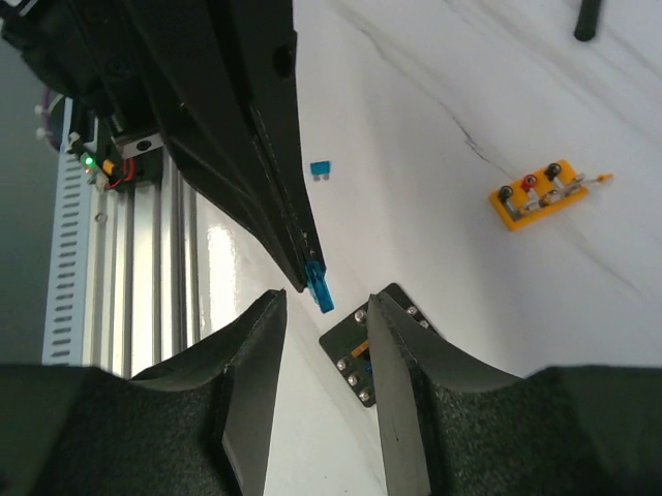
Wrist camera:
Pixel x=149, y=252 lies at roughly 0.400 metres from the camera.
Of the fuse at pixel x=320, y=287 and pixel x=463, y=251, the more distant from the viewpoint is pixel x=463, y=251.
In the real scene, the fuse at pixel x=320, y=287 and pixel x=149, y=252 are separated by 0.308 metres, point to point.
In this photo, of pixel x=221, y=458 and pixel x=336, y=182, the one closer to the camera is pixel x=221, y=458.
